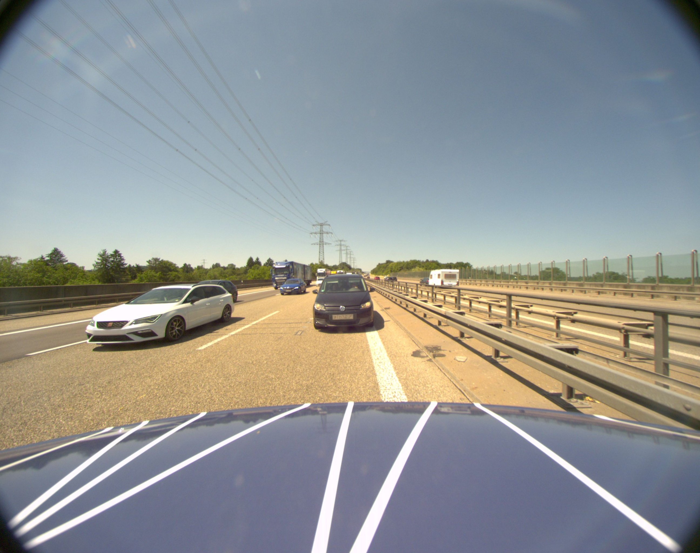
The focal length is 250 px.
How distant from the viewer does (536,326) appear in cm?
778

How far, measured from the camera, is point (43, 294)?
13.4m

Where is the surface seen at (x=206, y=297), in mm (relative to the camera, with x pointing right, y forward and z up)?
(-4719, 8021, -604)

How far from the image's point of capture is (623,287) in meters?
21.5

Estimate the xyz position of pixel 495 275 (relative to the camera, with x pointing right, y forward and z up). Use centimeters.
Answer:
(2404, 4095, 63)

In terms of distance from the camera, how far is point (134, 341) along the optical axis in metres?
5.45

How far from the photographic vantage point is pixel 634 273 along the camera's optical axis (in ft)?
69.0

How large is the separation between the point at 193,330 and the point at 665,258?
102 ft

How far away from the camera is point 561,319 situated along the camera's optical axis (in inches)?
224

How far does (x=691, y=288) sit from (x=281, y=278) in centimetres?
3706

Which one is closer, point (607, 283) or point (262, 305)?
point (262, 305)

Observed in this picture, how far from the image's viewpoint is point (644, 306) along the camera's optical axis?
1514 centimetres

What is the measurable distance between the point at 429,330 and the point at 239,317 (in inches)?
312

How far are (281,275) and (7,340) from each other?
26052 mm

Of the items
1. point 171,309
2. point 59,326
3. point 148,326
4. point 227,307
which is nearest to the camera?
point 148,326

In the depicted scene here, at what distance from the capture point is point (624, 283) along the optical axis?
21585 millimetres

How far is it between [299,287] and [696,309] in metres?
25.9

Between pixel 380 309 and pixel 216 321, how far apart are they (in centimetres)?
695

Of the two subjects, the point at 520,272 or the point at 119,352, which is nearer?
the point at 119,352

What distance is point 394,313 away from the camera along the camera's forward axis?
9.93 metres

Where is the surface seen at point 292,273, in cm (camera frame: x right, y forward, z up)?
(-829, 3484, 81)

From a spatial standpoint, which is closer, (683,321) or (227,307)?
(227,307)

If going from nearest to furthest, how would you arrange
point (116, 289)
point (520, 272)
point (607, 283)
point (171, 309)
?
point (171, 309), point (116, 289), point (607, 283), point (520, 272)
